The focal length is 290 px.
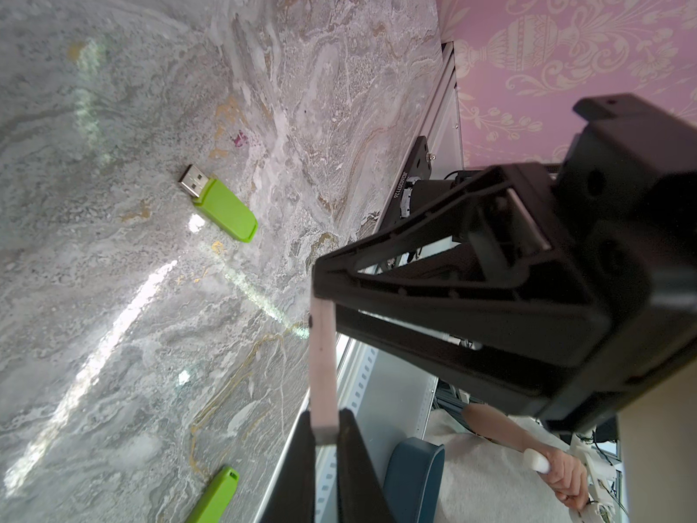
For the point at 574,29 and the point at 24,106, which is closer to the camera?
the point at 24,106

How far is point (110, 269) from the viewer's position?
12.8 centimetres

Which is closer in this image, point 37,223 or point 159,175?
point 37,223

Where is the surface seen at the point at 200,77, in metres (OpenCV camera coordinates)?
(-0.081, -0.094, 0.152)

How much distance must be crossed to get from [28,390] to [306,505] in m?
0.130

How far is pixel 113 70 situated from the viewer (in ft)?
0.389

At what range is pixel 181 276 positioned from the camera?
15.8cm

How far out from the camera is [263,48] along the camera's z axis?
0.185 metres

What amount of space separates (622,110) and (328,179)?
0.671 feet

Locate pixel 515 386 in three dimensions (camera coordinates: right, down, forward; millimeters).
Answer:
(53, 37, 99)

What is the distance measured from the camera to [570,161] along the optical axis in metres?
0.093

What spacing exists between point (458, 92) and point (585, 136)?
607 mm

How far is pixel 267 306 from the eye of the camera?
220mm

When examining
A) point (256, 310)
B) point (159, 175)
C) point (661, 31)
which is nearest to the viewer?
point (159, 175)

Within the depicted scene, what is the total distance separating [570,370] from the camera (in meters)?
0.089

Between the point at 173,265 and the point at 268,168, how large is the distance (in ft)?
0.294

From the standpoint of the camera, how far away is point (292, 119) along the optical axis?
21.6 cm

